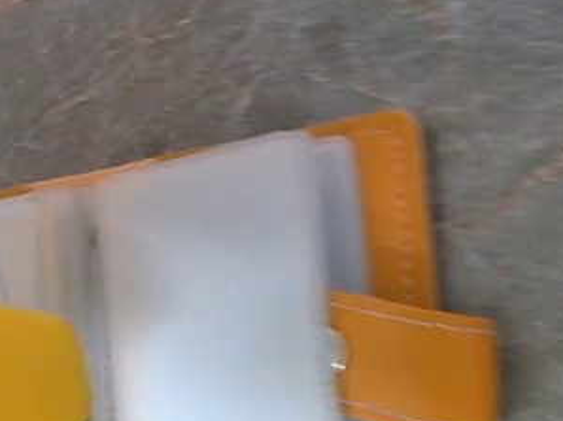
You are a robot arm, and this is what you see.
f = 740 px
The camera sees the card holder at (x=405, y=223) at a depth of 14.1 centimetres.
The depth gap between the point at (x=461, y=291) and the farther point at (x=182, y=99) is 3.3 centimetres.
The point at (x=467, y=274) lies at roughly 13.7 centimetres from the camera.
The estimated distance from the point at (x=33, y=97) to the card holder at (x=405, y=223) is 10.7 centimetres.
The point at (x=170, y=195) lies at roughly 15.8 centimetres from the camera.
As far as I can tell, the point at (x=148, y=21) is 17.6 centimetres from the camera.
The straight-line distance between the point at (x=182, y=99) and the point at (x=148, y=21) is 2.1 centimetres.
